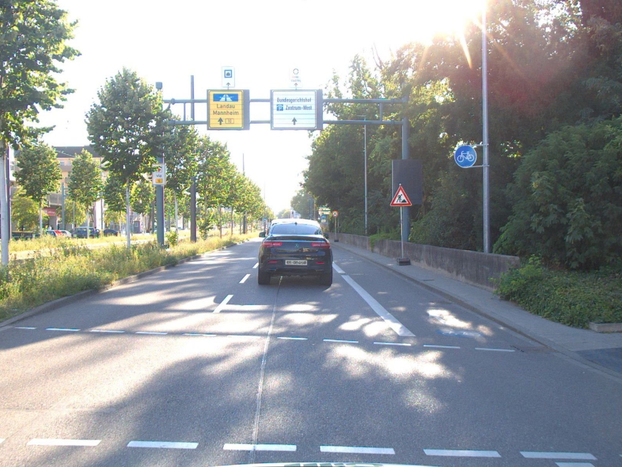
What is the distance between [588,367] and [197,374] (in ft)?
15.0

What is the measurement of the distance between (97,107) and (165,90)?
253cm

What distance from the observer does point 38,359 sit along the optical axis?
7.30 m

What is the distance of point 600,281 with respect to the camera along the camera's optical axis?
11.5 meters

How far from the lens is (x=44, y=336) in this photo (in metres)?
8.91

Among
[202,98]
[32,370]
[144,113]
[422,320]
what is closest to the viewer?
[32,370]

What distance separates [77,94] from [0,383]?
8.98 metres

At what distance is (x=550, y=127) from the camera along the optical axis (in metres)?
17.4

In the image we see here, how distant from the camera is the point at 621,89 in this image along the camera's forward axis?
1606 centimetres

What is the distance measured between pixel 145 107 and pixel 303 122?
26.4ft

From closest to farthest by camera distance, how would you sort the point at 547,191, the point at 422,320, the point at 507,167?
the point at 422,320 → the point at 547,191 → the point at 507,167

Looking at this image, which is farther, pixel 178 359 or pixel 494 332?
pixel 494 332

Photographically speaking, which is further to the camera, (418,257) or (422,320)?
(418,257)

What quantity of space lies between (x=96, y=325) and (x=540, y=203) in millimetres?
8925

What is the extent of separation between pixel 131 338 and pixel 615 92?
13.7 m

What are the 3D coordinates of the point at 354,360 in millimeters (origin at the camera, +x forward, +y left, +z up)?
(7639, -532, -1469)

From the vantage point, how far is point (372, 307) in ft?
41.6

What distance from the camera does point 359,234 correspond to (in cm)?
4618

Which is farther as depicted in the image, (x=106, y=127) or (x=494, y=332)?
(x=106, y=127)

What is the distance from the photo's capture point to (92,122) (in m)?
22.0

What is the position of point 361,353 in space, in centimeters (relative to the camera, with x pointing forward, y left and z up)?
(811, -65, -147)

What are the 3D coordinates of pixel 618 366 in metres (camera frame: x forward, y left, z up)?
(7.59, -3.68, -1.52)

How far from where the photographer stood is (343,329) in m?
9.87
